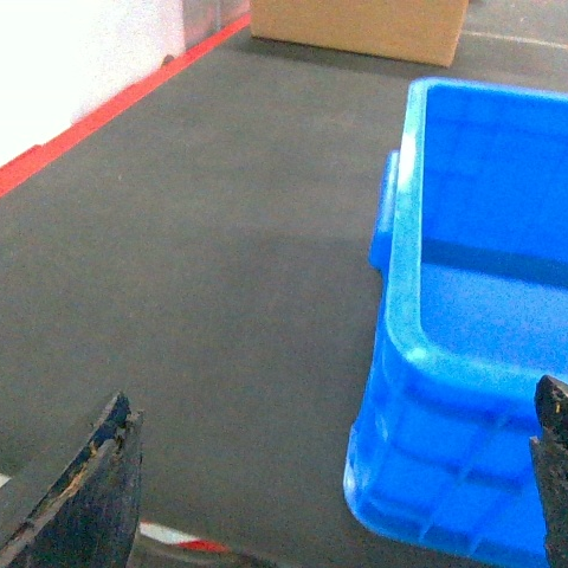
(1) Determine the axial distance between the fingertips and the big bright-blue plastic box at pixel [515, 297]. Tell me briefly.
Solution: The big bright-blue plastic box at pixel [515, 297] is 12.3 inches ahead.
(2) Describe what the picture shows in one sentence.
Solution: An empty blue plastic bin sits on a dark grey surface with a red-and-white edge, with part of a brown cardboard-coloured box behind it and dark gripper fingers at the bottom corners.
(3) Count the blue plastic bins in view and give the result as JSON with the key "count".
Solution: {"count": 1}
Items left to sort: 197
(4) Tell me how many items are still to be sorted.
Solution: 197 items
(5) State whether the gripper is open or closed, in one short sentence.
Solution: The gripper is open.
